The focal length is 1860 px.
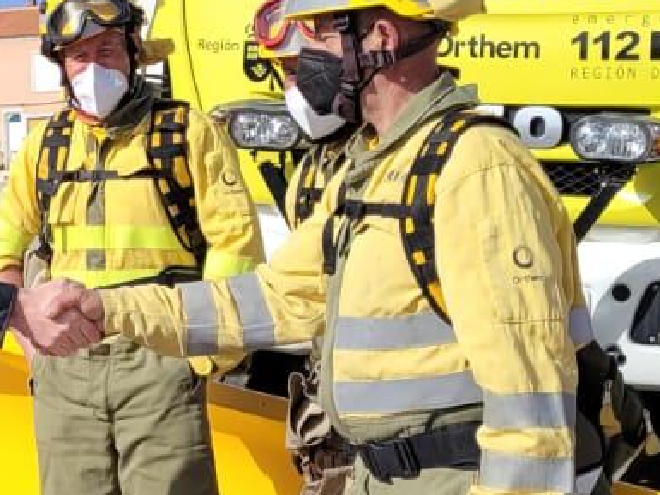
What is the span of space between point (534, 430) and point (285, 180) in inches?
90.3

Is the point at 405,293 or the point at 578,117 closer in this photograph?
the point at 405,293

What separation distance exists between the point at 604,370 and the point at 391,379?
0.38 metres

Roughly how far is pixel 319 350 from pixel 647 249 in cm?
150

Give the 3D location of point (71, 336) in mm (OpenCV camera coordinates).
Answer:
(-484, 168, 3475)

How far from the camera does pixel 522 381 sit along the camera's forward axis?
9.37ft

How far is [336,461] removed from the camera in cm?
409

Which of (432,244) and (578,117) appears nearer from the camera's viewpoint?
(432,244)

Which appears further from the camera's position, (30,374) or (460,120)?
(30,374)

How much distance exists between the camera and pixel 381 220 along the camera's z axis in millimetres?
3021

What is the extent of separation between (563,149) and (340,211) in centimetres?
173

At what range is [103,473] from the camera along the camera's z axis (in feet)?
14.4

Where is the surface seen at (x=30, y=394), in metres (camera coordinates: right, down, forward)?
(-0.87, 0.43, 5.37)

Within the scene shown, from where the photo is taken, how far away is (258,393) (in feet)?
16.3

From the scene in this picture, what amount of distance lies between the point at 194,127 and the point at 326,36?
143 cm

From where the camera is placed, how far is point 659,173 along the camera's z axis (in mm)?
4799

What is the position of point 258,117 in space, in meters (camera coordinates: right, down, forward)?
(-0.19, -0.35, 5.01)

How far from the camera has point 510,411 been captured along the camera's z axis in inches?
112

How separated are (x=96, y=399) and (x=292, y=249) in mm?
970

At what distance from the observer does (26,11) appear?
223ft

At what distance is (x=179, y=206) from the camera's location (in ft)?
14.5
